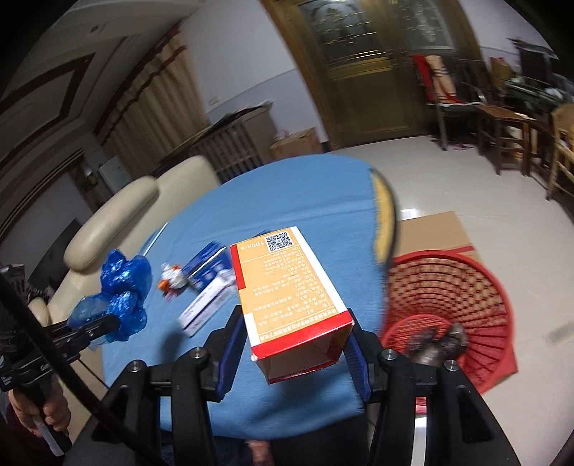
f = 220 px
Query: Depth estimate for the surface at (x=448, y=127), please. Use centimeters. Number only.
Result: 165.9
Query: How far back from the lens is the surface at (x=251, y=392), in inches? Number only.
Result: 7.8
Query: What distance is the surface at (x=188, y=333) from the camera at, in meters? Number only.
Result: 0.297
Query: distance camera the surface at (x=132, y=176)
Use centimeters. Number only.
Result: 347.6
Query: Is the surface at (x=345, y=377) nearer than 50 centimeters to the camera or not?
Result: yes
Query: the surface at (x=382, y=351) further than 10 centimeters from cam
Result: no
